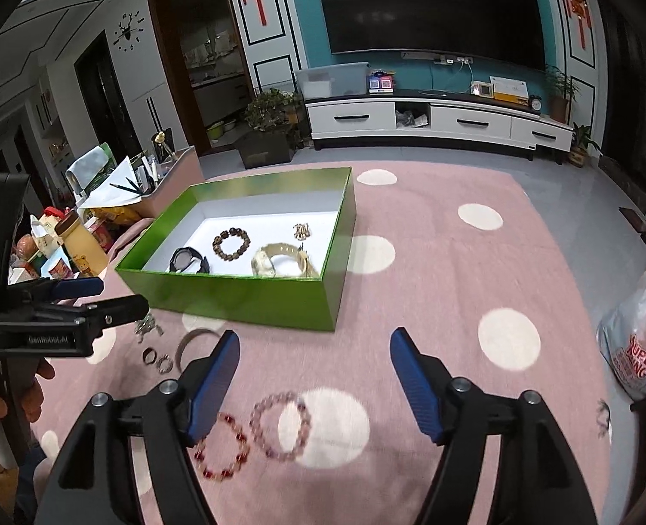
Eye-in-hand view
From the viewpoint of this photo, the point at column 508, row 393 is 16.5 cm away.
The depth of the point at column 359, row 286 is 28.5 cm.
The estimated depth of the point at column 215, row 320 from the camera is 27.8 cm.
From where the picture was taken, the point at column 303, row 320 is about 24.1 cm away.
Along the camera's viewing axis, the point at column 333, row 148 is 185.3 cm out.
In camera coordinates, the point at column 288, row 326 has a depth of 25.3 cm.
